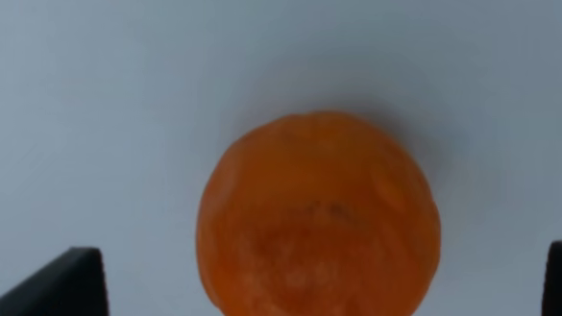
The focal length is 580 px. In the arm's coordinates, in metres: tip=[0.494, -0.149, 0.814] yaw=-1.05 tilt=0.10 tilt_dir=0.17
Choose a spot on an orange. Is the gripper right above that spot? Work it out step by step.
Orange: pixel (319, 230)
Where the gripper would land: (316, 196)
Error right in the image ≈ 0.001 m
Error up in the image ≈ -0.008 m
Image right, in the arm's axes = (cos(yaw), sin(yaw)) = (cos(-1.05), sin(-1.05)) = (0.498, -0.867)
Image up, in the arm's axes = (-sin(yaw), cos(yaw)) = (0.867, 0.498)
Move = error right * image right + error up * image up = 0.001 * (0.498, -0.867) + (-0.008) * (0.867, 0.498) = (-0.006, -0.005) m
Goal = tip + move = (0.494, -0.149) + (-0.006, -0.005) = (0.488, -0.154) m
Length of the move = sqrt((-0.006)^2 + (-0.005)^2) = 0.008 m
Lined up (within 0.02 m)? 0.008 < 0.02, so yes
